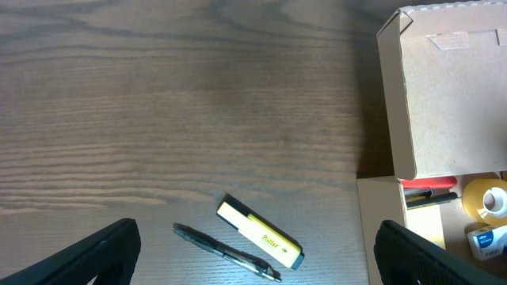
Q: What is the longest measurement of the yellow highlighter (cm)?
A: 11.6 centimetres
